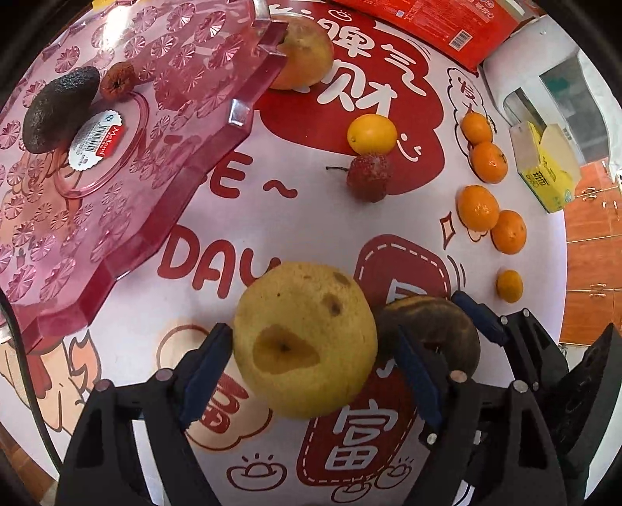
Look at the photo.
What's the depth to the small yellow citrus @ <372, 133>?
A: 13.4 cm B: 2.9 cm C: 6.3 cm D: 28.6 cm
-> A
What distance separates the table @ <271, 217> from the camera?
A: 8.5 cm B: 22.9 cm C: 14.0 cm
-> C
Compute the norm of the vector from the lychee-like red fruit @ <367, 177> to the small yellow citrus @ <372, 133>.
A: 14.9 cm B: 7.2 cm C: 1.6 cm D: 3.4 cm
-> D
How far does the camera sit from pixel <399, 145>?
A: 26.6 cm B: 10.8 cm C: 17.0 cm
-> C
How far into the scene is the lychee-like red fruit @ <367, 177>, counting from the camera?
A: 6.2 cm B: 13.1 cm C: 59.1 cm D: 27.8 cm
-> B
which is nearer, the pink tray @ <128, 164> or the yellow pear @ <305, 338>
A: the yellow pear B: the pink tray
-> A
